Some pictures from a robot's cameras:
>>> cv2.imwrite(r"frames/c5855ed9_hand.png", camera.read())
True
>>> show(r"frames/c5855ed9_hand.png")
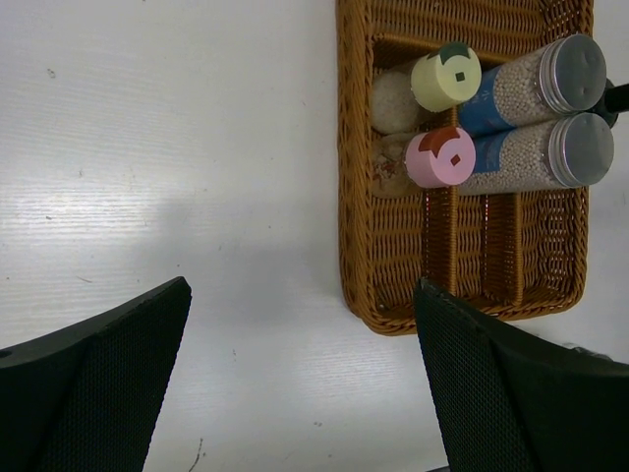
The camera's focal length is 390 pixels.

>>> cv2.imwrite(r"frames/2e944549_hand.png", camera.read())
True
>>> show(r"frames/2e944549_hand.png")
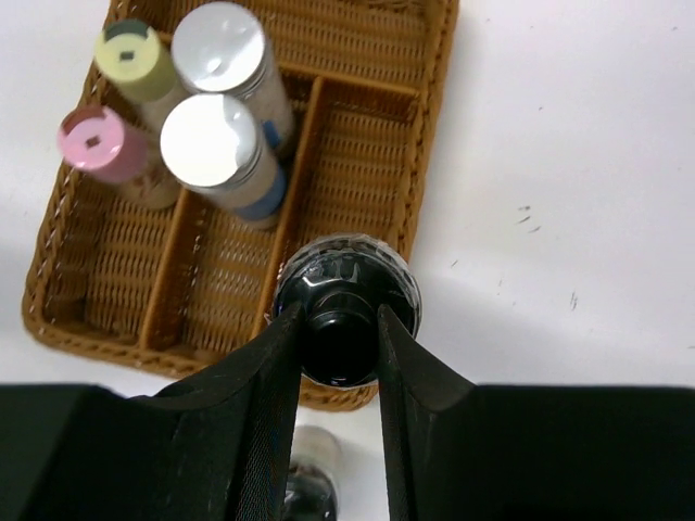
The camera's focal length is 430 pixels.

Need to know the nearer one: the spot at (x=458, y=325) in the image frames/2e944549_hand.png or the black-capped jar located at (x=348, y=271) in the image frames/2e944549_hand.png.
the black-capped jar located at (x=348, y=271) in the image frames/2e944549_hand.png
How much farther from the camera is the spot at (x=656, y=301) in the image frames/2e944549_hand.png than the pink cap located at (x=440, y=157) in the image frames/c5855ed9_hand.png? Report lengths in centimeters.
10.1 cm
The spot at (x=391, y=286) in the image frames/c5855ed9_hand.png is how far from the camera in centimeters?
41.6 cm
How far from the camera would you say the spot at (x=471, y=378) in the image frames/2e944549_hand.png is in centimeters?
39.2 cm
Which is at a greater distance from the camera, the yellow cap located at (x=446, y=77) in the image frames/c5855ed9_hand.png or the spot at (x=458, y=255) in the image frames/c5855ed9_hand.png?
the spot at (x=458, y=255) in the image frames/c5855ed9_hand.png
